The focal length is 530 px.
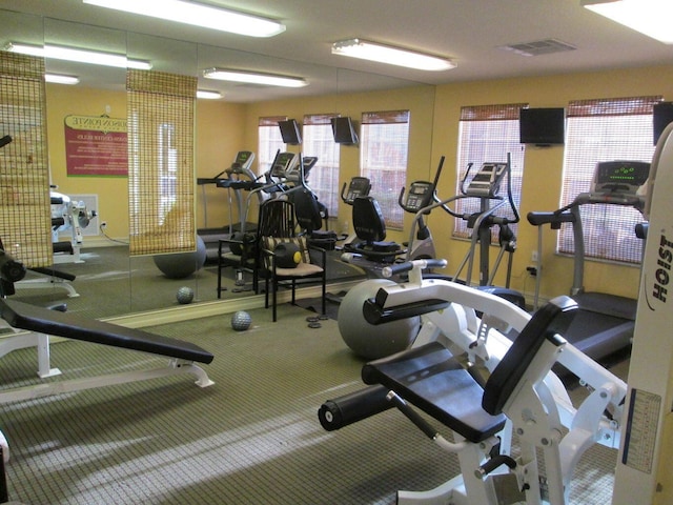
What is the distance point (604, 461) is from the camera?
2.57m

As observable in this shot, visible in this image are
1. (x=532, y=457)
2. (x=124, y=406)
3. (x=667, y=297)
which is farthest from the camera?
(x=124, y=406)

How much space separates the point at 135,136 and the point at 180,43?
2.69 ft

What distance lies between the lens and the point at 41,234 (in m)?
3.74

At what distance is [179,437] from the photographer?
2.66 meters

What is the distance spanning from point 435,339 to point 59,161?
3242mm

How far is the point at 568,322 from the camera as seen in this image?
165cm

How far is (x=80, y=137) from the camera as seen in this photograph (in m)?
4.17

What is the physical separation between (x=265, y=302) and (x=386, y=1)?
290 cm

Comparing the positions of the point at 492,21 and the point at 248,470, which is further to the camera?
the point at 492,21

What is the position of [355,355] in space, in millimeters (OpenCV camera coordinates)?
(140, 740, 3824)

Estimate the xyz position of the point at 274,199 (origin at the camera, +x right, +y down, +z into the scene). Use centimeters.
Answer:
(-57, -49, 490)

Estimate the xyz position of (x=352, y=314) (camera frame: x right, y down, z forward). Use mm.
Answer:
(112, 424, 3652)

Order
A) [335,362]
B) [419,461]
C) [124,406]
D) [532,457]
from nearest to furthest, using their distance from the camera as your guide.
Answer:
[532,457] → [419,461] → [124,406] → [335,362]

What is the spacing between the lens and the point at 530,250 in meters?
5.37

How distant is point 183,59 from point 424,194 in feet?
7.97

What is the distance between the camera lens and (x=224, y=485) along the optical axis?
227 centimetres

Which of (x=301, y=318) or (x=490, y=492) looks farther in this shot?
(x=301, y=318)

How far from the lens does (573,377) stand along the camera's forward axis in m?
3.45

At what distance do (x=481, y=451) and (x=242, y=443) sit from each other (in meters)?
1.26

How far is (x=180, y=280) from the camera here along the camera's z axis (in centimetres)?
468

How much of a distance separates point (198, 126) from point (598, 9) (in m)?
3.10

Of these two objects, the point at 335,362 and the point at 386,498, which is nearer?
the point at 386,498
